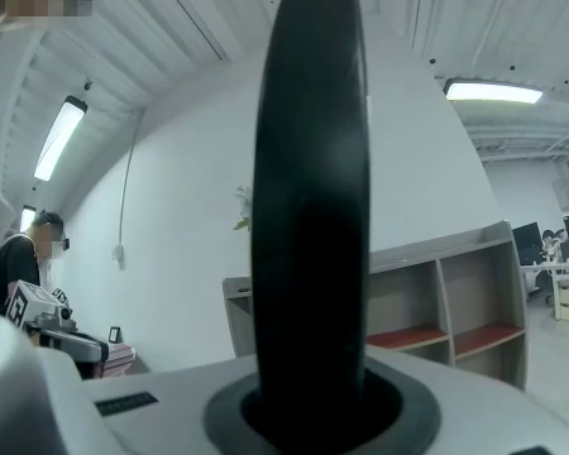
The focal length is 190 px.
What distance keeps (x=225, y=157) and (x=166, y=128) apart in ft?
2.322

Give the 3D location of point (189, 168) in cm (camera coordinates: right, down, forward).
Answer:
(-50.9, -31.0, 98.5)

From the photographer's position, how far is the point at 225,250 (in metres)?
0.785

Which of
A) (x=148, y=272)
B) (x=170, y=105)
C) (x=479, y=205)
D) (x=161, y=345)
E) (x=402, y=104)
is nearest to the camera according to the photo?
(x=479, y=205)

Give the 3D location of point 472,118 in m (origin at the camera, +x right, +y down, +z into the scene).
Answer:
(2.458, -1.609, 1.662)

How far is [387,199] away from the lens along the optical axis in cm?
57.6

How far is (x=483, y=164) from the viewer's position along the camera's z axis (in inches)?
97.15

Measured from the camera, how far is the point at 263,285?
0.048m

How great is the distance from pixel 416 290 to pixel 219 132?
44.42 inches

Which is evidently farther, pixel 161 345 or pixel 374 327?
pixel 161 345

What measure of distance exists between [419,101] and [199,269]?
119.2cm

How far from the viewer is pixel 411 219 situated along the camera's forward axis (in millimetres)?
532

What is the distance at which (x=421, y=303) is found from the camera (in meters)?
0.468

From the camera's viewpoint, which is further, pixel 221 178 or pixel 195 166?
pixel 195 166

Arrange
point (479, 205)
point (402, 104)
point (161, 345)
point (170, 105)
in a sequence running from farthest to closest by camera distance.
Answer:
point (170, 105)
point (161, 345)
point (402, 104)
point (479, 205)

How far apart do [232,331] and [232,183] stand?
58.9cm

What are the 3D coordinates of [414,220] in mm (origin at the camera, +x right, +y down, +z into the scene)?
(415, -29, 528)

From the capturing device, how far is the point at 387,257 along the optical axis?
0.522 meters

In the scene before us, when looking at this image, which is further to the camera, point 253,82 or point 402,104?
point 253,82

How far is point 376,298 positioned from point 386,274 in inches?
3.30

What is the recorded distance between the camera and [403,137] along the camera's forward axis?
59.9 centimetres

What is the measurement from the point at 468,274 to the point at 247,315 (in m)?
0.753

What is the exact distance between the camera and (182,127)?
1112 millimetres
